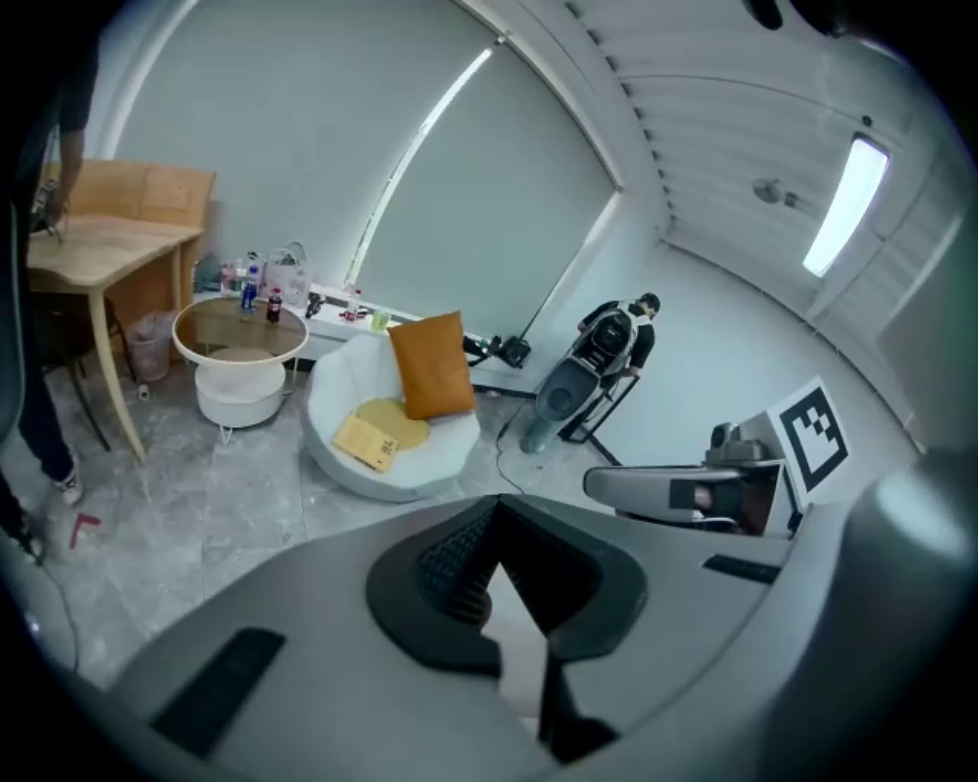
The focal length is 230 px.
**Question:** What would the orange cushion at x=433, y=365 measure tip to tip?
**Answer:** 50.6cm

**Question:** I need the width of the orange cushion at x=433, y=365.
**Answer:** 34.2cm

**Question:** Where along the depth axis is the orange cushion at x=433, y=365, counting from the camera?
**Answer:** 114.0cm

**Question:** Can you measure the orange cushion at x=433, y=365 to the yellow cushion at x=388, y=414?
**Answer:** 34.0cm

